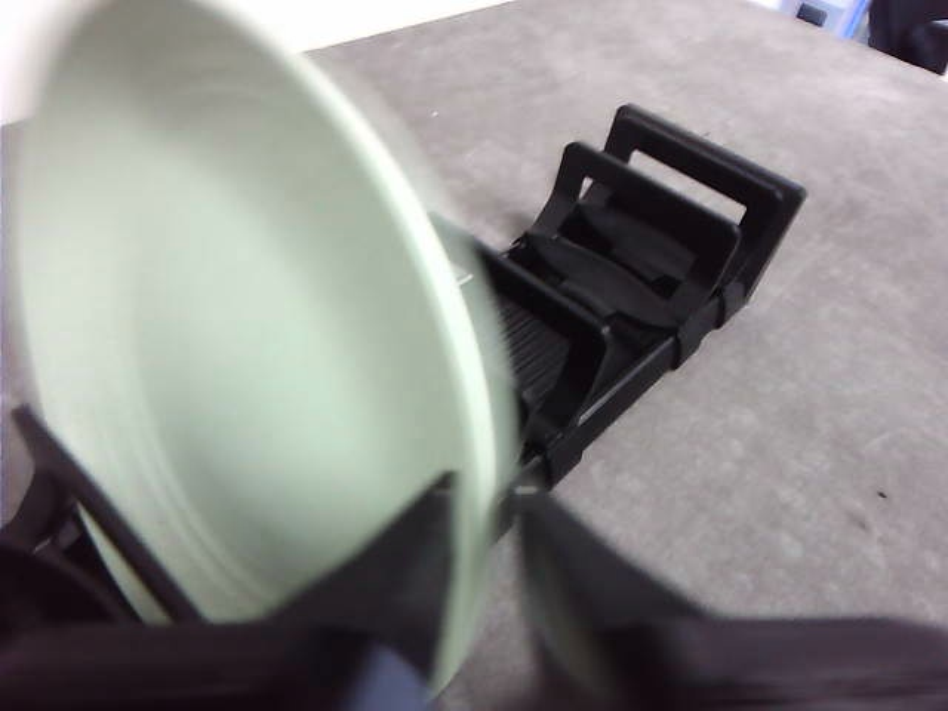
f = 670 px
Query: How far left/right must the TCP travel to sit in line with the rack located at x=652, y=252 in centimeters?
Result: right by 9.3
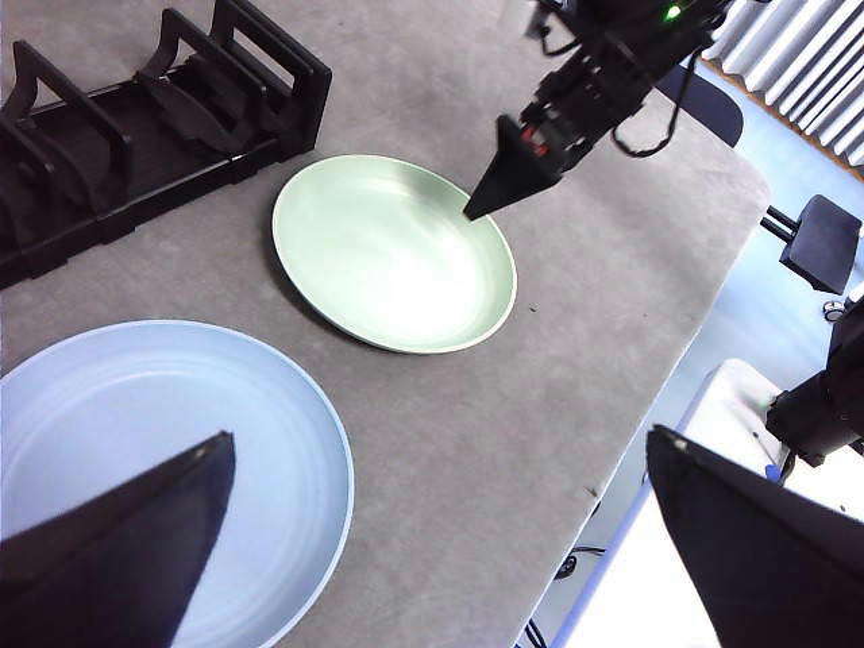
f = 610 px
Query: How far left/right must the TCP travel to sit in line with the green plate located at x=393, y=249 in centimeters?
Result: left by 4.0
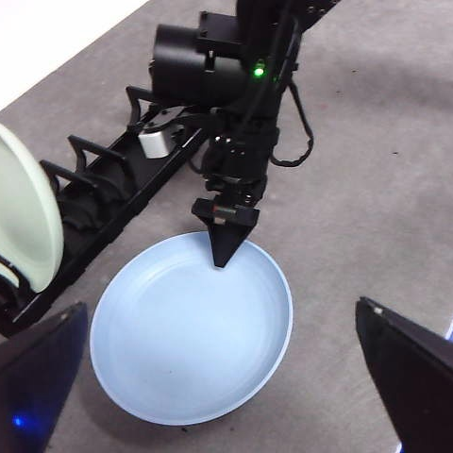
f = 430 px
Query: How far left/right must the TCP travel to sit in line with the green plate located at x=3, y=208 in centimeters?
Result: left by 24.8
